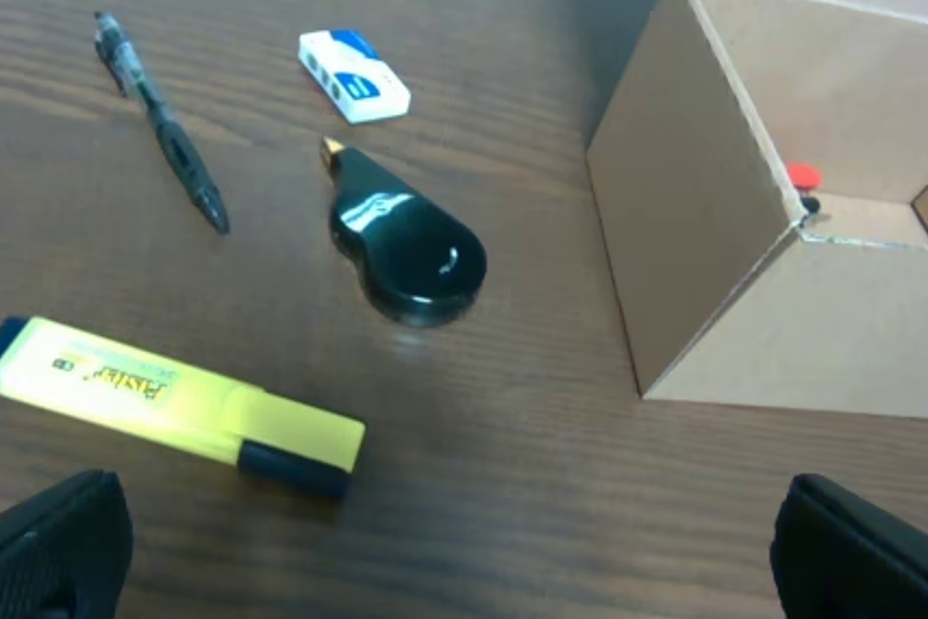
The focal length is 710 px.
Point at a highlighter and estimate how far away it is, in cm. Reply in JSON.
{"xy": [46, 363], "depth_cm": 20.6}
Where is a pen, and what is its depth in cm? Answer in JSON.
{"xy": [116, 48], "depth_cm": 30.7}
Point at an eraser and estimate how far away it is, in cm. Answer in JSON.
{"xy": [357, 79], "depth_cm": 31.7}
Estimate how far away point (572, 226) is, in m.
0.312
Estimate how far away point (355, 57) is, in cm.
32.7
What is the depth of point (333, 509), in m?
0.213
